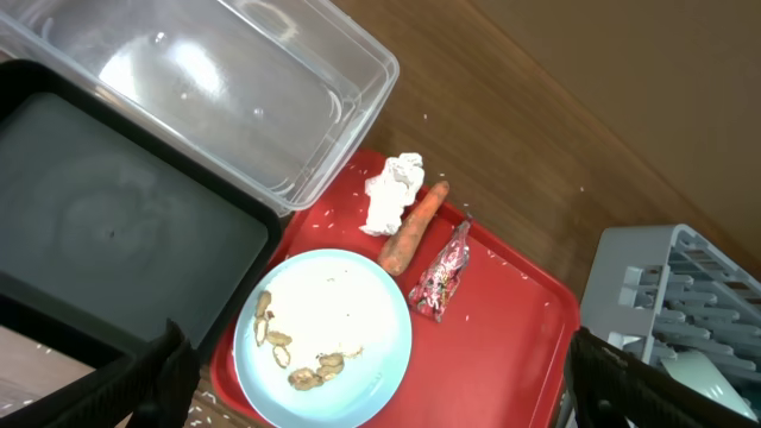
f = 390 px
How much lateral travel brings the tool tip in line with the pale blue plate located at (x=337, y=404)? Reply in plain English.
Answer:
Roughly 0.046 metres to the left for the pale blue plate.
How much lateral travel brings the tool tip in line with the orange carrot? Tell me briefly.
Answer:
Roughly 0.020 metres to the right for the orange carrot.
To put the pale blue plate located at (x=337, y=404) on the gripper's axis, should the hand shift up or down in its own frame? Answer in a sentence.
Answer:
For pointing at the pale blue plate located at (x=337, y=404), the required vertical shift in the gripper's own frame is down.
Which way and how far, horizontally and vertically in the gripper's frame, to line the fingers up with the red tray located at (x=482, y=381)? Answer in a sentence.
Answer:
To center the red tray located at (x=482, y=381) on the tool axis, the gripper moves 0.124 metres to the right and 0.319 metres down.
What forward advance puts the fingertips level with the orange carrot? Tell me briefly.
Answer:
Approx. 0.294 metres.
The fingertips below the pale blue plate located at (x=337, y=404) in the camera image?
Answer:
No.
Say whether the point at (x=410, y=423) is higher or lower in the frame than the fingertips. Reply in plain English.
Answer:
The point at (x=410, y=423) is lower in the frame.
